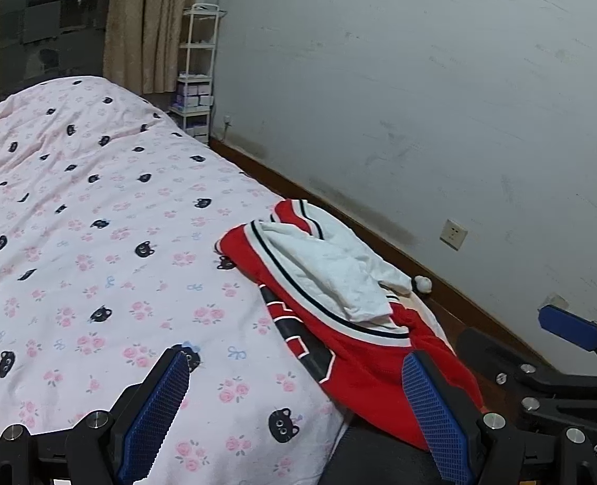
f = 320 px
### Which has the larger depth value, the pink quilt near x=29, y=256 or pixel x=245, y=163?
Pixel x=245, y=163

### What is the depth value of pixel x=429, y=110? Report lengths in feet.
About 3.3 ft

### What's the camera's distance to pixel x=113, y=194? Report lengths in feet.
About 1.7 ft

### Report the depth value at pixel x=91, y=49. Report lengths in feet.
About 4.8 ft

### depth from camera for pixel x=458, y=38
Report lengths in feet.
About 2.7 ft

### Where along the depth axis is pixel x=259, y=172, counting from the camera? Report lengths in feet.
About 6.0 ft

